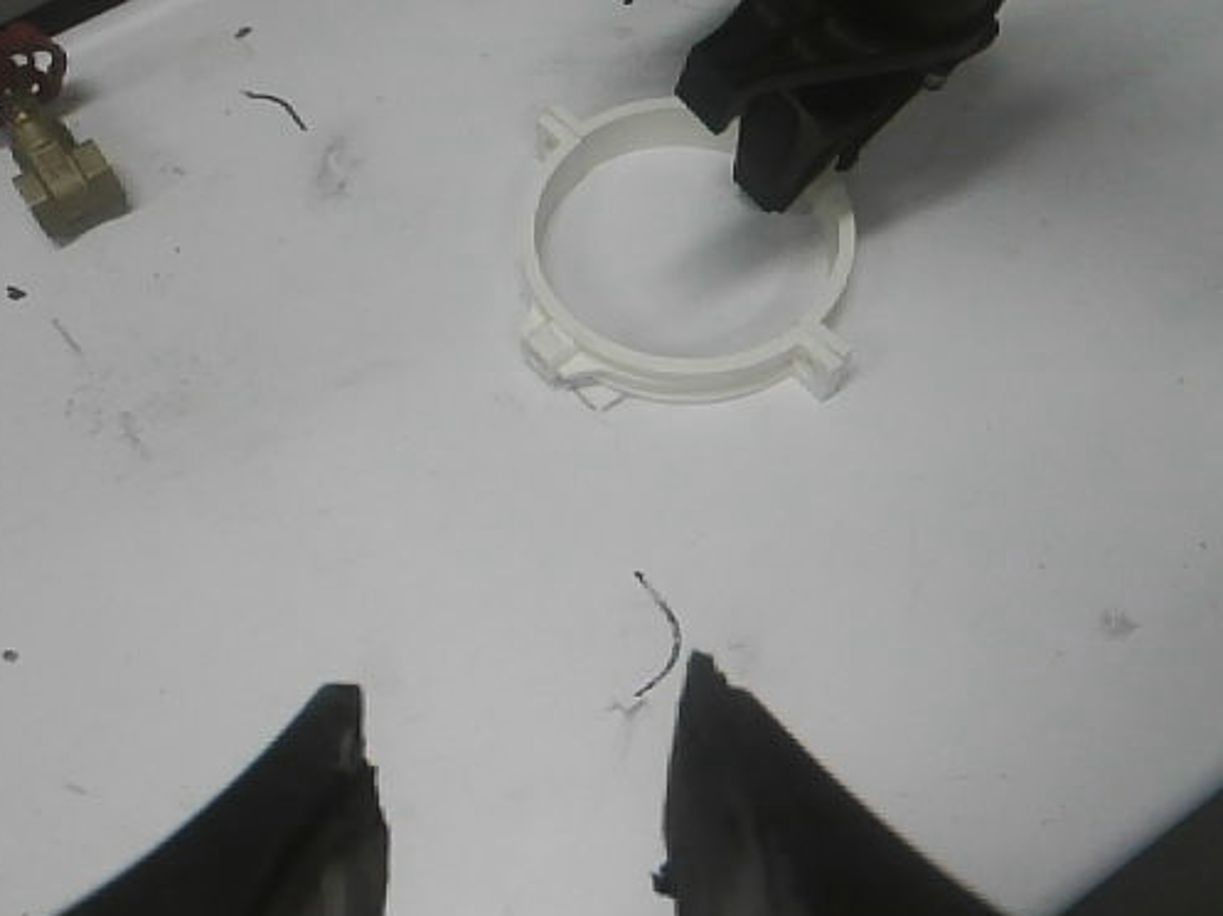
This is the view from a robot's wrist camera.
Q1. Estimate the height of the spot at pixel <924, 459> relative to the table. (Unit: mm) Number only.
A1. 0

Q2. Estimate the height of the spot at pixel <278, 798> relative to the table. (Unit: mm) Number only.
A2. 271

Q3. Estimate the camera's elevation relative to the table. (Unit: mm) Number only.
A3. 366

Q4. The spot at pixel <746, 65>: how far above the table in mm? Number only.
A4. 107

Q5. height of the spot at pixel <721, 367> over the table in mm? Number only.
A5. 18

